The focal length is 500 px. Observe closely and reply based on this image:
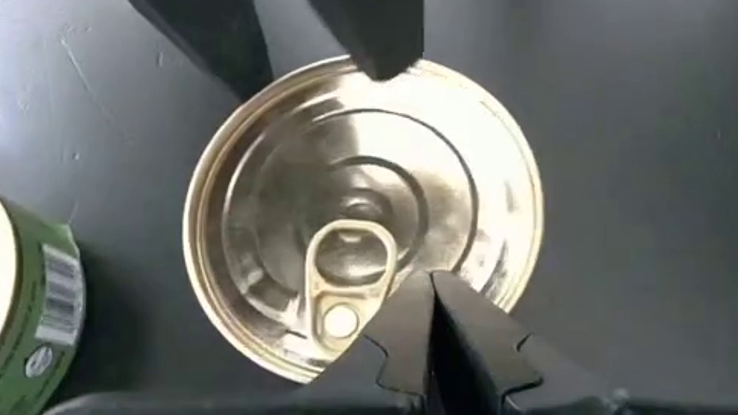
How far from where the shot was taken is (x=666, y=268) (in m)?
0.14

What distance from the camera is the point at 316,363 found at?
10.1cm

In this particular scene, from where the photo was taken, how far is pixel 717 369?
0.12 m

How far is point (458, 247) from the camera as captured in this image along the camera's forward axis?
0.349 feet

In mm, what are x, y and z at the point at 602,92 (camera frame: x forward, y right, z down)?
(163, 79, -39)

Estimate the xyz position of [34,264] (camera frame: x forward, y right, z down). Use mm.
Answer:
(139, -92, 16)

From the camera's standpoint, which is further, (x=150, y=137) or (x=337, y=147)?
(x=150, y=137)

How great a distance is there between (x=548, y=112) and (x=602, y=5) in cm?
5.1

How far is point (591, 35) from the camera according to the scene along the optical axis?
0.17m

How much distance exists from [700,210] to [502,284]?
0.08m

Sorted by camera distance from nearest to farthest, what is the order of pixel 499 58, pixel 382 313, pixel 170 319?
pixel 382 313 → pixel 170 319 → pixel 499 58

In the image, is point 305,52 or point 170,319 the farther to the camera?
point 305,52

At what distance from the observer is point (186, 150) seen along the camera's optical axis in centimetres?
17.5

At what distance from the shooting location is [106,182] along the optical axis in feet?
0.57

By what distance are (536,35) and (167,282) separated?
0.15 meters

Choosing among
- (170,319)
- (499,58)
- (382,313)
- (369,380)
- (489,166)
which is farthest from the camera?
(499,58)

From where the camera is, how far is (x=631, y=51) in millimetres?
168

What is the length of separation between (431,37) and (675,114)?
87 mm

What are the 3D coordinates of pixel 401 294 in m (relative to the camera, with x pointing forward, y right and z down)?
(0.090, 0.006, 0.016)

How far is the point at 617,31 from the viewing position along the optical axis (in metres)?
0.17

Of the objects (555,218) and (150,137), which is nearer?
(555,218)

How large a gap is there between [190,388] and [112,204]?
0.07 meters

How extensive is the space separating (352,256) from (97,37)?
0.16 metres
